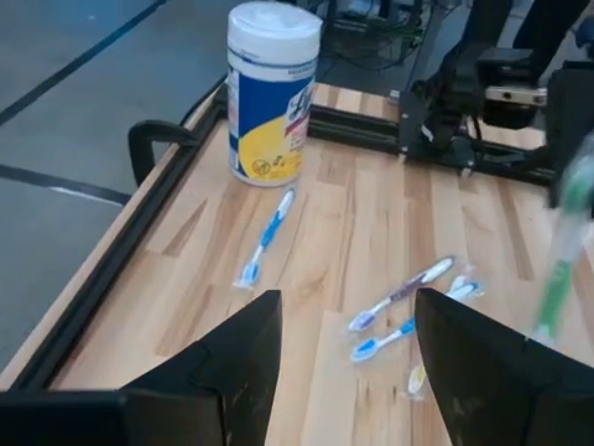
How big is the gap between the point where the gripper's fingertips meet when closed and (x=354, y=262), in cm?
38.8

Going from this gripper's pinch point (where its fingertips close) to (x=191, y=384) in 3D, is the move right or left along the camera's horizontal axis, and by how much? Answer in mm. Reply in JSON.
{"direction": "left", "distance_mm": 31}

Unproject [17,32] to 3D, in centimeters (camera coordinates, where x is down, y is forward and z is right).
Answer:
(-120.4, 261.5, -176.5)

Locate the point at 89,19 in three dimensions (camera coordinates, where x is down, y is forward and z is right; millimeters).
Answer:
(-1428, 2872, -1450)

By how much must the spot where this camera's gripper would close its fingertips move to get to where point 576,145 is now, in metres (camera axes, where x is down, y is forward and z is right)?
(-0.061, 0.095, 0.132)

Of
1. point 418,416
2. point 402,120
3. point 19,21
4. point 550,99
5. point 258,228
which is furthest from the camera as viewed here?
point 19,21

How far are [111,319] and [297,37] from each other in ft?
1.15

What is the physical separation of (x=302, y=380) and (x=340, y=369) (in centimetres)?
4.0

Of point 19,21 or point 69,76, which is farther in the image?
point 19,21

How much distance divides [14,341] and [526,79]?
4.924ft

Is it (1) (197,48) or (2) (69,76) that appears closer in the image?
(2) (69,76)

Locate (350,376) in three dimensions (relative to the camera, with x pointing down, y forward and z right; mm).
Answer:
(151, 390, 53)

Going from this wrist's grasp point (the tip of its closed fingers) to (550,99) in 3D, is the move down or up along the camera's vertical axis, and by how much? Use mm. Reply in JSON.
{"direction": "up", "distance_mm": 93}

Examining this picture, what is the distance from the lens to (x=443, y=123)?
61.4 cm

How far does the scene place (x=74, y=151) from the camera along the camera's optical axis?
1.89 m

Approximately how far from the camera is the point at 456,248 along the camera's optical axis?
526 millimetres

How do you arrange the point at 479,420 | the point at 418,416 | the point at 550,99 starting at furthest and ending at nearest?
the point at 418,416 > the point at 550,99 > the point at 479,420

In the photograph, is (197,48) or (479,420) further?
(197,48)

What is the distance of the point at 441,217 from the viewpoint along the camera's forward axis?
0.56 metres

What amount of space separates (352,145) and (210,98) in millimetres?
248

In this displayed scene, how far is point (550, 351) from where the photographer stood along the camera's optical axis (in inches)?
2.62

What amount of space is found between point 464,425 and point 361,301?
0.38 m

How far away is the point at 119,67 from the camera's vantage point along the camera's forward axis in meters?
2.45

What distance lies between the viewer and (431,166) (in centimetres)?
64.8

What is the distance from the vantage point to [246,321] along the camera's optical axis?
84 millimetres

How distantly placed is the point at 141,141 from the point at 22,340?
3.399 ft

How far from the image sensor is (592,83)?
20.6 cm
